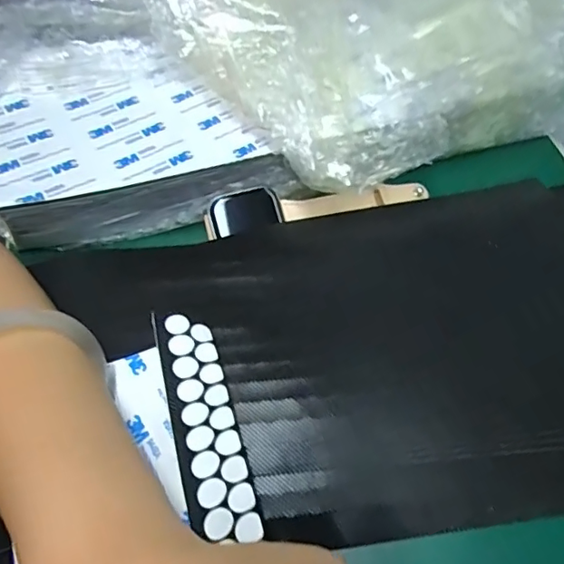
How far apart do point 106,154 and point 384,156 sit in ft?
0.481

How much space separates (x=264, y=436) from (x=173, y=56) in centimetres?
22.4

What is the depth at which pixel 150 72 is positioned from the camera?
318 millimetres

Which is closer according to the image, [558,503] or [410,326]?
[558,503]

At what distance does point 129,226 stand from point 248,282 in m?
0.073

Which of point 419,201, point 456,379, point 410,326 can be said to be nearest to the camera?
point 456,379

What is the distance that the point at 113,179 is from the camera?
0.899 feet

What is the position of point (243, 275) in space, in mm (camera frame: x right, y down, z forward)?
(-20, -3, 285)

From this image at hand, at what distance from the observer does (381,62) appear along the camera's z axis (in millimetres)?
315

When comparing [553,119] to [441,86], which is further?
[553,119]

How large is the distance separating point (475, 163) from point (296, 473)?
0.755ft

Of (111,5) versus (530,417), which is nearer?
(530,417)

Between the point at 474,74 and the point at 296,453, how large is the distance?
0.712 ft

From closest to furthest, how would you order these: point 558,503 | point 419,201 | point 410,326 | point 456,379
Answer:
1. point 558,503
2. point 456,379
3. point 410,326
4. point 419,201

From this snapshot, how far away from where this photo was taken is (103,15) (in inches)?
12.34

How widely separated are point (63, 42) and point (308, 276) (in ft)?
0.652

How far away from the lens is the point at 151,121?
300 millimetres

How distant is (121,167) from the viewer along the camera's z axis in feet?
0.916

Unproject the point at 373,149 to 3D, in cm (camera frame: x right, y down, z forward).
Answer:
(5.0, -7.1, 27.9)

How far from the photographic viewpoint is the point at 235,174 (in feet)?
0.946

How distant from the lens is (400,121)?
0.288 m

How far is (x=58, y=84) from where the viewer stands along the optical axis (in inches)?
12.16

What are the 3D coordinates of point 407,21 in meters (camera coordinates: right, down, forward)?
(0.078, -0.160, 0.319)
